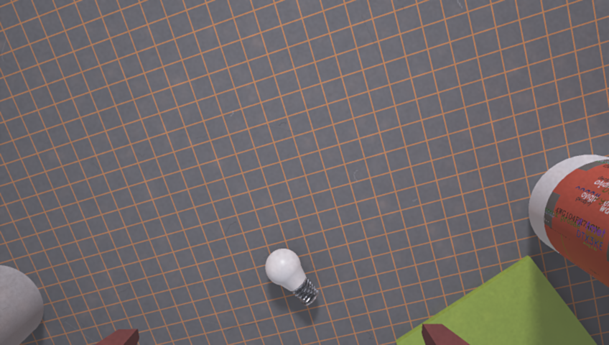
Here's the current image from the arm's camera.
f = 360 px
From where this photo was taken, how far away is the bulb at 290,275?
196 mm
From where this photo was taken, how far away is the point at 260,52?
192 mm
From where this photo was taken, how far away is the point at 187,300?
225 mm
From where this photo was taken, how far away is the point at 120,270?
225 mm
